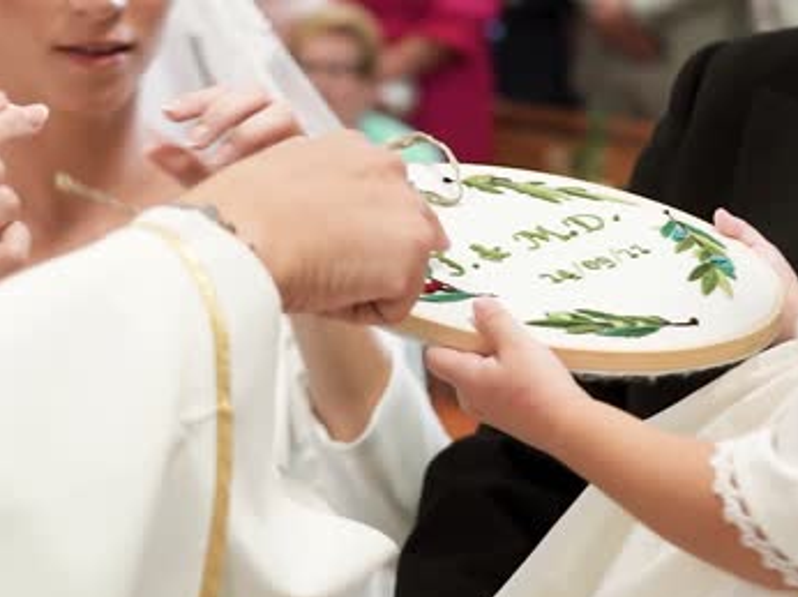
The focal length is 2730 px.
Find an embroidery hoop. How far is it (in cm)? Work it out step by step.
Location: (586, 314)
Opposite edges: (416, 185), (776, 323)
Apparent size = sqrt((776 - 416)**2 + (323 - 185)**2) = 386 px
Real size ~ 21.5 cm
Distance = focal length * real size / apparent size = 2730 * 21.5 / 386 = 152.1 cm
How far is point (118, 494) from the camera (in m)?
1.39
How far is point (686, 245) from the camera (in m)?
1.61
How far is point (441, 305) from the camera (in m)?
1.53
